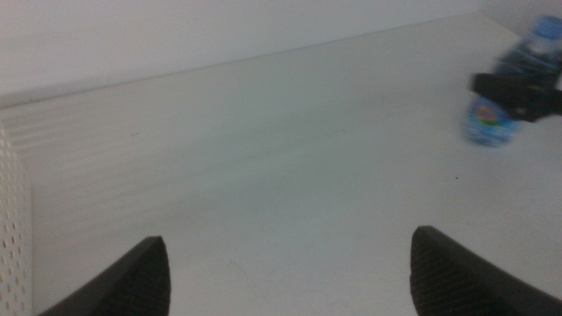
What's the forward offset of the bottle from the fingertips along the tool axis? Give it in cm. 35.2
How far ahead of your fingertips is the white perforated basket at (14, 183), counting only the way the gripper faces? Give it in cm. 26.3
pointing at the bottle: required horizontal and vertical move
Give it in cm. right 27.6 / up 0.8
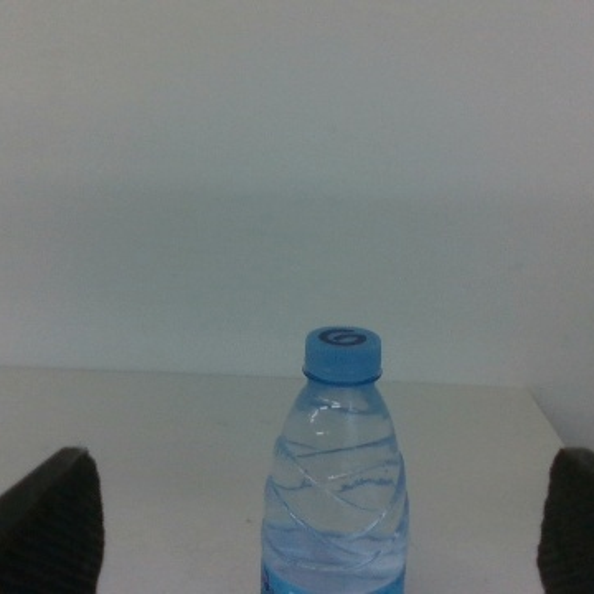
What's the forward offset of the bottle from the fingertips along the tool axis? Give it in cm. 15.2
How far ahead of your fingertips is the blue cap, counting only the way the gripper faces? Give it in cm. 17.3
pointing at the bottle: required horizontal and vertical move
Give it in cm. right 1.5 / down 10.8
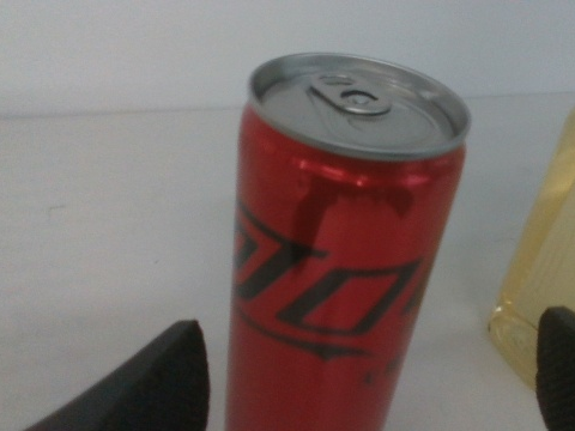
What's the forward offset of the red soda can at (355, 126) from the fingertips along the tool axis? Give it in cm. 5.1
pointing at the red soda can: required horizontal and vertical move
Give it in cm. left 0.5 / up 3.8
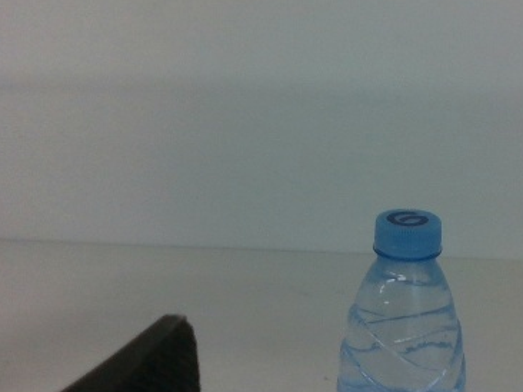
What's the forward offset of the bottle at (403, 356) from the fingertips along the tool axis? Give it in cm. 15.2
